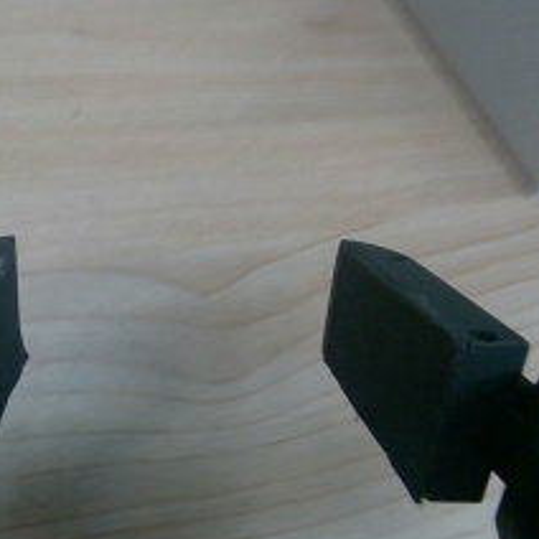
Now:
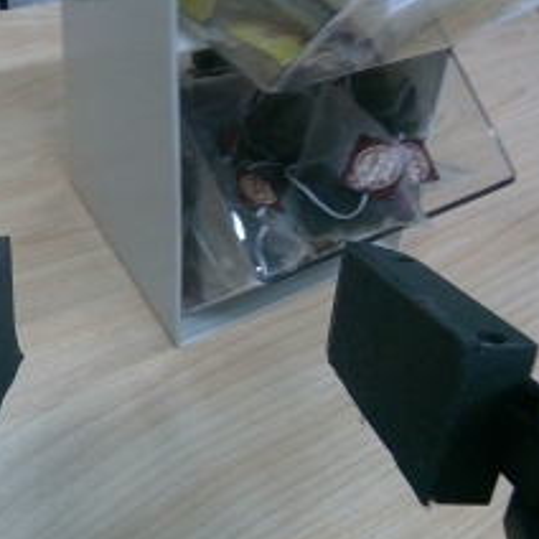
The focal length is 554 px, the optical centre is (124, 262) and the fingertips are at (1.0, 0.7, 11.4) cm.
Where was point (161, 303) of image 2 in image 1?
[515, 133]
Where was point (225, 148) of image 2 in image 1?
out of view
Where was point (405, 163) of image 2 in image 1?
out of view
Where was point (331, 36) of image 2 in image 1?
out of view
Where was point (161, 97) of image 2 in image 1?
out of view
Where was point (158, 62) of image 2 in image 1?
out of view
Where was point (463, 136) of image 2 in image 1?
out of view
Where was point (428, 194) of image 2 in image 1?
out of view
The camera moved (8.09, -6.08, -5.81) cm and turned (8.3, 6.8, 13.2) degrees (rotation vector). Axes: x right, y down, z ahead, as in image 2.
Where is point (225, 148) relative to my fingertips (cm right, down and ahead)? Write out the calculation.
Match in image 1: out of view, so can't triangulate
Estimated depth ≈ 21.7 cm
Right of the camera = (x - centre x) * depth / focal length = (225 - 124) * 21.7 / 554 = 4.0 cm
Down from the camera = (y - centre y) * depth / focal length = (148 - 262) * 21.7 / 554 = -4.5 cm
Offset = (right, down, depth) - fingertips = (4.0, -4.5, 21.7) - (1.0, 0.7, 11.4) = (3.0, -5.2, 10.3) cm
Between the fingers? no
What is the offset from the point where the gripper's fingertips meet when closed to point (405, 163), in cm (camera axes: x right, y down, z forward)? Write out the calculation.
Match in image 1: out of view, so can't triangulate
Estimated depth ≈ 19.4 cm
Right of the camera = (x - centre x) * depth / focal length = (405 - 124) * 19.4 / 554 = 9.8 cm
Down from the camera = (y - centre y) * depth / focal length = (163 - 262) * 19.4 / 554 = -3.5 cm
Offset = (right, down, depth) - fingertips = (9.8, -3.5, 19.4) - (1.0, 0.7, 11.4) = (8.8, -4.2, 8.0) cm
Between the fingers? no
